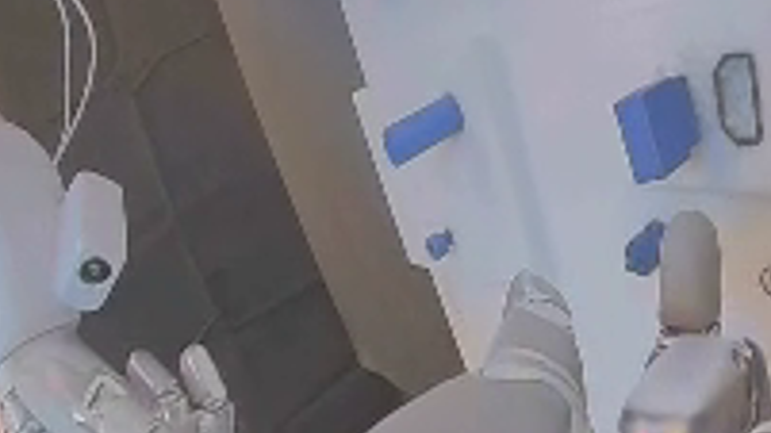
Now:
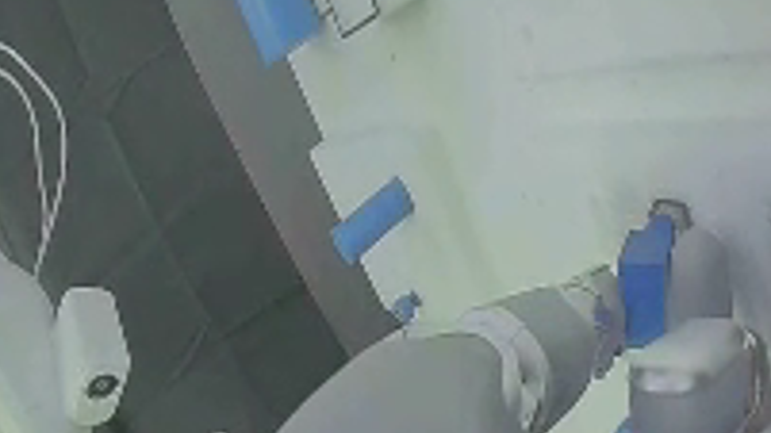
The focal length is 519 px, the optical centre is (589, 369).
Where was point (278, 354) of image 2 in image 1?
[283, 356]
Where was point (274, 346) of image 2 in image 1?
[280, 348]
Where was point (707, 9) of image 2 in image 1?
out of view
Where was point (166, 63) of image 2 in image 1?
[196, 51]
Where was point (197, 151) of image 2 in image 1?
[219, 142]
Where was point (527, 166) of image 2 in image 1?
[591, 55]
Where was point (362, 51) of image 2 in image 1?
out of view
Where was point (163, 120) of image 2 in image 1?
[187, 107]
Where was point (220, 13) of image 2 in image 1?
out of view
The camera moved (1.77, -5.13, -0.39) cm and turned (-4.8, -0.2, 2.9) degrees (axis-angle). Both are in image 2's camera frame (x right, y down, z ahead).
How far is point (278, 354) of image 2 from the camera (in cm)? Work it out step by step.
Same point in image 1: (283, 356)
Lens distortion: too large to triangulate
Estimated depth: about 108.9 cm
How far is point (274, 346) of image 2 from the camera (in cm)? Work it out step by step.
Same point in image 1: (280, 348)
Lens distortion: too large to triangulate
Estimated depth: about 107.5 cm
